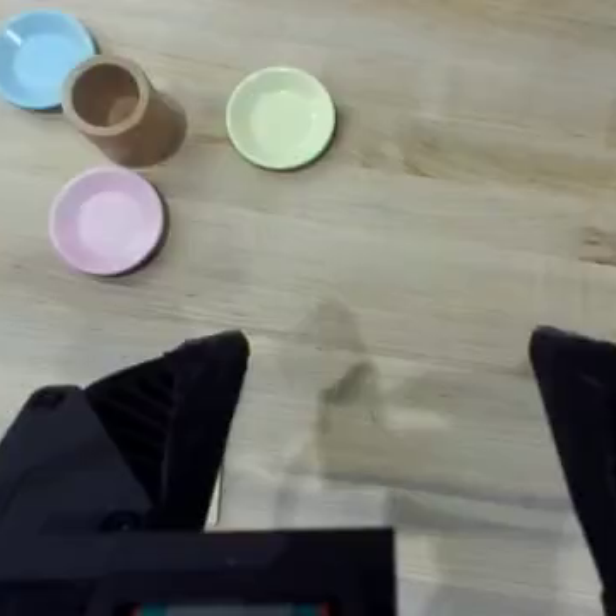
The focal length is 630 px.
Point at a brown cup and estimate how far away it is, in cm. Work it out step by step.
Location: (105, 108)
Edges: (94, 141), (151, 84)
Span in pixels = √((151 - 94)² + (141 - 84)²) = 81 px
Physical span ≈ 5.3 cm
Distance from the camera = focal length × physical span / span in pixels = 630 × 5.3 / 81 = 41.2 cm
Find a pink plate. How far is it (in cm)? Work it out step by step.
Location: (108, 207)
Edges: (50, 221), (163, 221)
Span in pixels = 163 - 50 = 113 px
Physical span ≈ 8.0 cm
Distance from the camera = focal length × physical span / span in pixels = 630 × 8.0 / 113 = 44.6 cm
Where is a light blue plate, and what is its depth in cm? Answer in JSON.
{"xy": [40, 45], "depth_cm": 47.1}
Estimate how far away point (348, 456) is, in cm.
43.4
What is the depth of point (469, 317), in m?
0.451
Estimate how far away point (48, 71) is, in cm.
46.8
